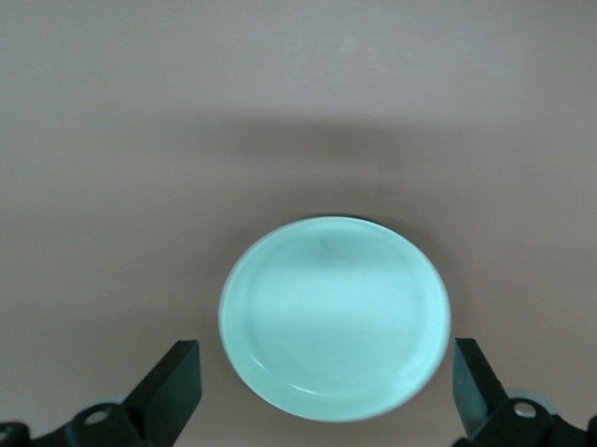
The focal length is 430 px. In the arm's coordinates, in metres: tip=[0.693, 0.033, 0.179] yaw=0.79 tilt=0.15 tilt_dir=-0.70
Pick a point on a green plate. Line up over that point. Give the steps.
Green plate: at (336, 319)
Where the gripper would land: (337, 208)
Error right in the image ≈ -0.003 m
Error up in the image ≈ -0.098 m
Image right, in the arm's axes = (cos(yaw), sin(yaw)) = (cos(0.79), sin(0.79)) = (0.704, 0.710)
Image up, in the arm's axes = (-sin(yaw), cos(yaw)) = (-0.710, 0.704)
Move = error right × image right + error up × image up = -0.003 × (0.704, 0.710) + (-0.098) × (-0.710, 0.704) = (0.067, -0.071) m
Goal = tip + move = (0.693, 0.033) + (0.067, -0.071) = (0.760, -0.038) m
Distance to move = √(0.067² + (-0.071)²) = 0.098 m
Lined up to begin with (within 0.02 m)? 0.098 ≥ 0.02, so no
